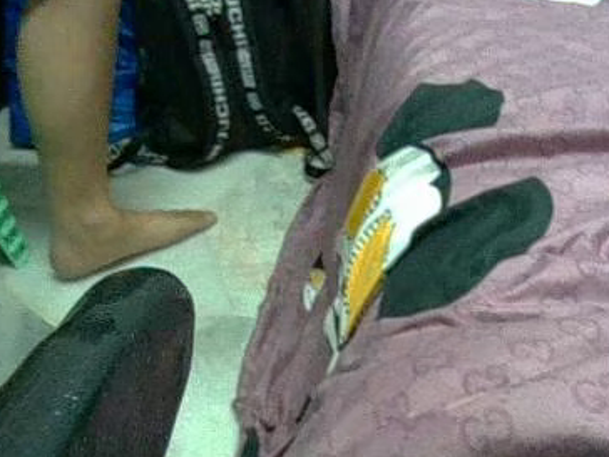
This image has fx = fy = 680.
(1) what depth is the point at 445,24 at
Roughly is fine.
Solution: 59 centimeters
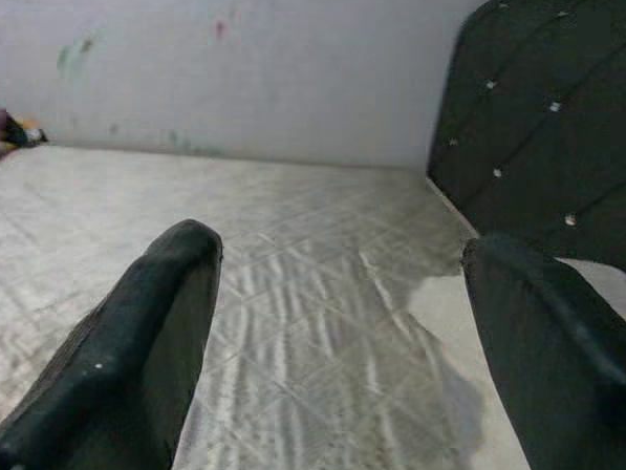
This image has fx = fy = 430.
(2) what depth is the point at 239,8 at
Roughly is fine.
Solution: 121 centimeters
